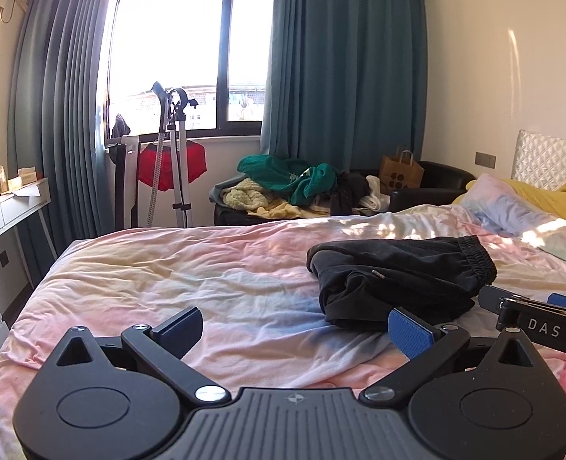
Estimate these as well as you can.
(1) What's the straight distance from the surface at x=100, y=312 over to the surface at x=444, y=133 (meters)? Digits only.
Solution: 2.258
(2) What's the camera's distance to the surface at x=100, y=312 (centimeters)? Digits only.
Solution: 42.9
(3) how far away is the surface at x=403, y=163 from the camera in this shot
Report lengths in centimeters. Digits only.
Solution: 181.9
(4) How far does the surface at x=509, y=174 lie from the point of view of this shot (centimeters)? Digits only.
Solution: 131.4
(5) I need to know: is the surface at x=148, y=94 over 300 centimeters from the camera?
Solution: no
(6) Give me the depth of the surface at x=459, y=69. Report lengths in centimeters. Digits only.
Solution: 154.2
